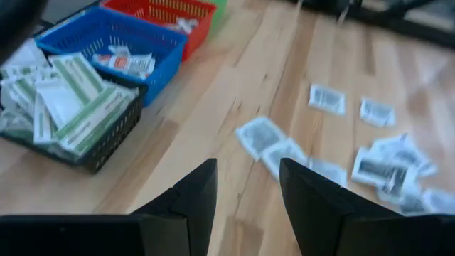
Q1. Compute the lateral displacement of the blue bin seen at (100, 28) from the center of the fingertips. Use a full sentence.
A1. The left/right displacement of the blue bin seen at (100, 28) relative to the tool tip is 0.208 metres left.

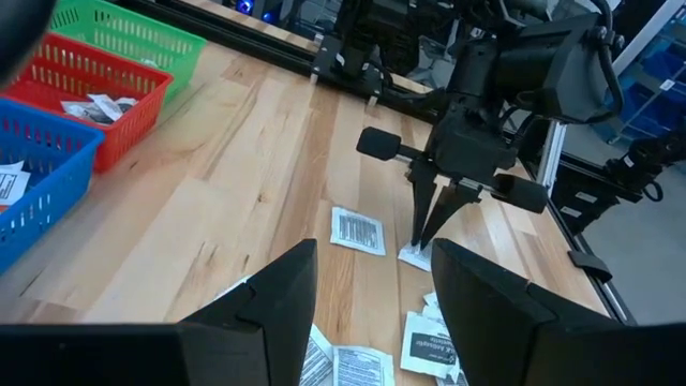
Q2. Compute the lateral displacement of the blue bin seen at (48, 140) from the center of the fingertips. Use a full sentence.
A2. The left/right displacement of the blue bin seen at (48, 140) relative to the tool tip is 0.233 metres left.

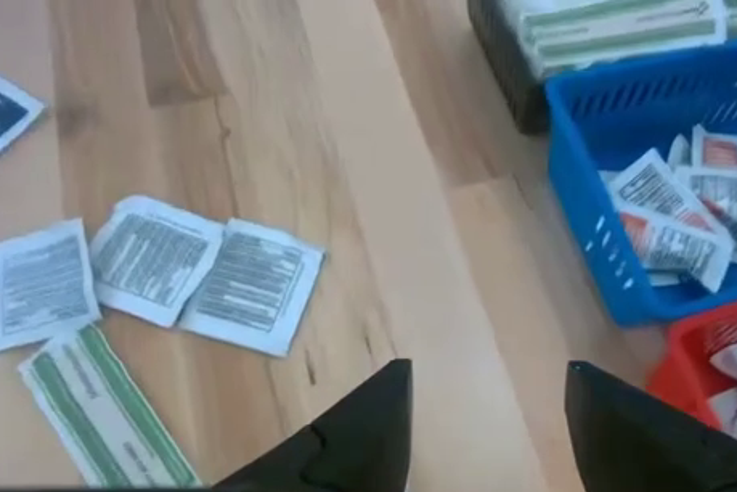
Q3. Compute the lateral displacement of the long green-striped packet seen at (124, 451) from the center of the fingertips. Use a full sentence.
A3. The left/right displacement of the long green-striped packet seen at (124, 451) relative to the tool tip is 0.135 metres left.

